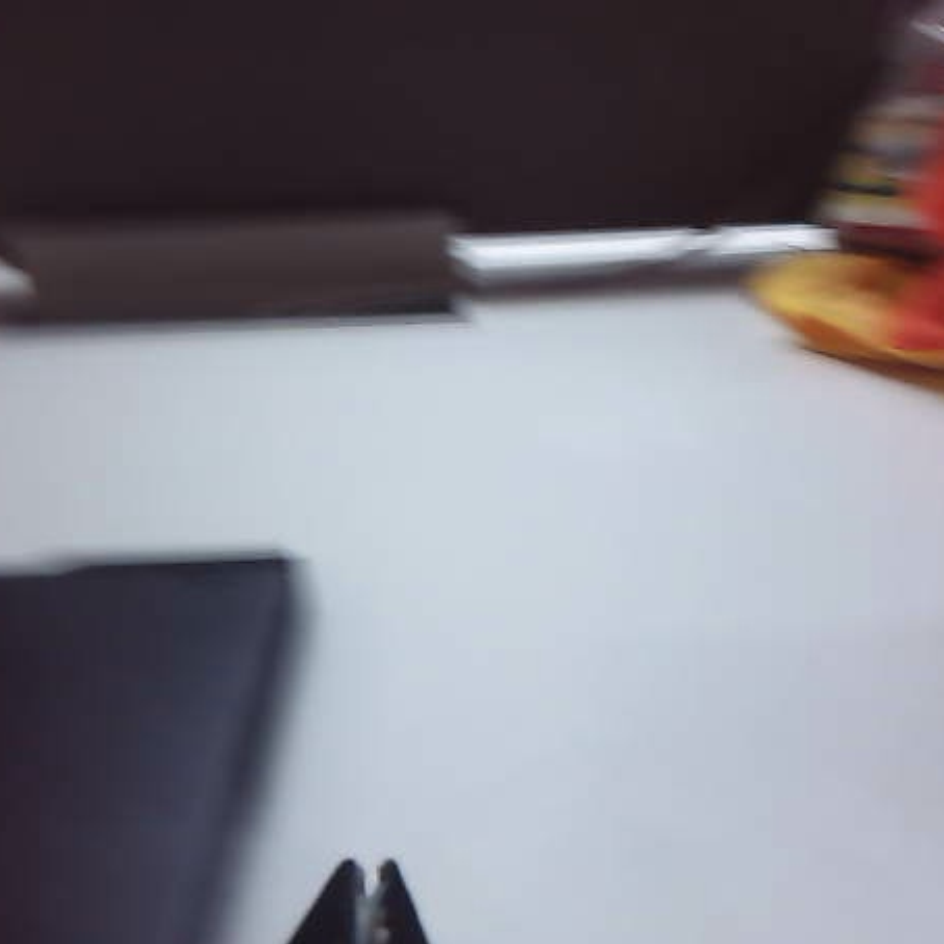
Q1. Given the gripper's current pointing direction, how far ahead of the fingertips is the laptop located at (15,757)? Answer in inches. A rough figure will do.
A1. 6 inches.

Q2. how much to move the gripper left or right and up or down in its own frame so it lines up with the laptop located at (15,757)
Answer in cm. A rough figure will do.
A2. Left by 13 centimetres, down by 15 centimetres.

